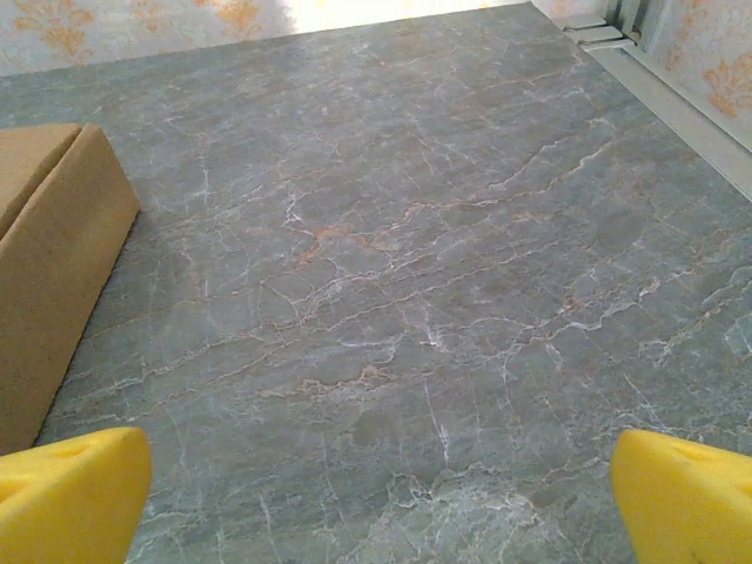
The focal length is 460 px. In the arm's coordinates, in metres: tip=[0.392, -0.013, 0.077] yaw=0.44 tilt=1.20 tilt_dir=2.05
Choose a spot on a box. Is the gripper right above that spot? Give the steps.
Box: pixel (47, 269)
Going straight down, the gripper lands at: (402, 530)
Error right in the image ≈ -0.134 m
Error up in the image ≈ 0.085 m
Image right, in the arm's axes = (cos(yaw), sin(yaw)) = (cos(0.44), sin(0.44)) = (0.905, 0.426)
Image up, in the arm's axes = (-sin(yaw), cos(yaw)) = (-0.426, 0.905)
Move = error right × image right + error up × image up = -0.134 × (0.905, 0.426) + 0.085 × (-0.426, 0.905) = (-0.157, 0.020) m
Target = tip + move = (0.392, -0.013) + (-0.157, 0.020) = (0.235, 0.007) m
Length of the move = √((-0.157)² + 0.020²) = 0.158 m
Lined up (within 0.02 m)? 0.158 ≥ 0.02, so no
